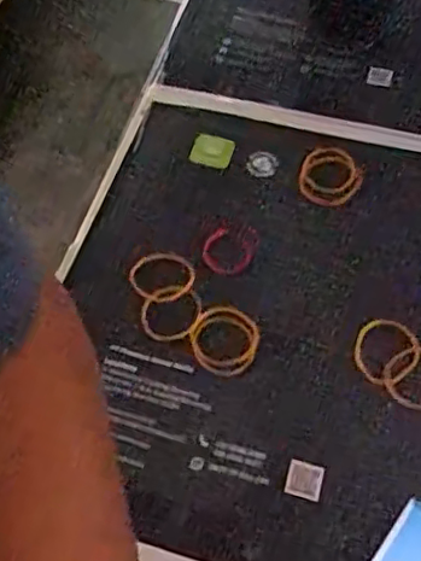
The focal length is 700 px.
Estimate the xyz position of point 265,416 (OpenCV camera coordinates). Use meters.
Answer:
(0.028, 0.068, 0.353)

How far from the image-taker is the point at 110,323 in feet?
1.240

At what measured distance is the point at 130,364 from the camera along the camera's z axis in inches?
14.52

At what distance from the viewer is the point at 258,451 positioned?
13.50 inches

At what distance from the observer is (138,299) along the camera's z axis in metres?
0.390

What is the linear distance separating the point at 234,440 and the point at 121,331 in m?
0.084

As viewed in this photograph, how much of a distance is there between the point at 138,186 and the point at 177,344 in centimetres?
11.0

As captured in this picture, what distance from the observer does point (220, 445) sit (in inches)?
13.61

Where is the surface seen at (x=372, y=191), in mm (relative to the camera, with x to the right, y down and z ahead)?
(96, -53, 414)

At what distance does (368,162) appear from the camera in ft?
1.379

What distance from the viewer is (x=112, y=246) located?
1.337 ft

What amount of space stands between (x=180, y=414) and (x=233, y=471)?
0.039 meters

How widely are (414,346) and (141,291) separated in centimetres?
15.0

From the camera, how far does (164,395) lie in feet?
1.185

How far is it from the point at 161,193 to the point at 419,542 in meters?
0.238

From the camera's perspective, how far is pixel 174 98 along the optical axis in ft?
1.536

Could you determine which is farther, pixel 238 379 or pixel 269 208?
pixel 269 208

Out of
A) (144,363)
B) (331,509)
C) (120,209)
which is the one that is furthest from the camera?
(120,209)

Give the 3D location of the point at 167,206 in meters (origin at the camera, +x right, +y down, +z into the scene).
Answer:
(-0.026, -0.045, 0.421)

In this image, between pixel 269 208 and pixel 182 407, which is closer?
pixel 182 407

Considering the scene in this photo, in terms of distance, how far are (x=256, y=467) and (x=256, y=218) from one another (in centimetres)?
15.2

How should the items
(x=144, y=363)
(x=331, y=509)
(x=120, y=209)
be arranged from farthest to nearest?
(x=120, y=209)
(x=144, y=363)
(x=331, y=509)
